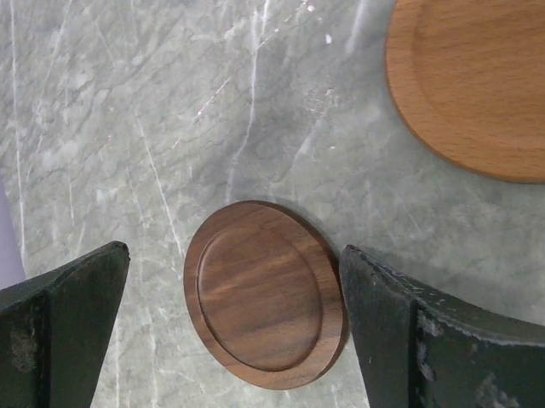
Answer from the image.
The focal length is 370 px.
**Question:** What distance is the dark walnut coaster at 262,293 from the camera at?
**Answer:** 16.7 cm, roughly.

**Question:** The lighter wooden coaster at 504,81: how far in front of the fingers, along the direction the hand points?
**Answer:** Roughly 2.1 cm ahead of the tips.

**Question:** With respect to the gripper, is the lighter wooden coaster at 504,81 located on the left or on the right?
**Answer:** Easy: right.

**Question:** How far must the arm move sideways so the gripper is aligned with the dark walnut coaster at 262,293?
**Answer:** Estimate: 1.3 cm right.

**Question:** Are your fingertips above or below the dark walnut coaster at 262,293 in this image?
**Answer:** The fingertips appear above the dark walnut coaster at 262,293 in the image.

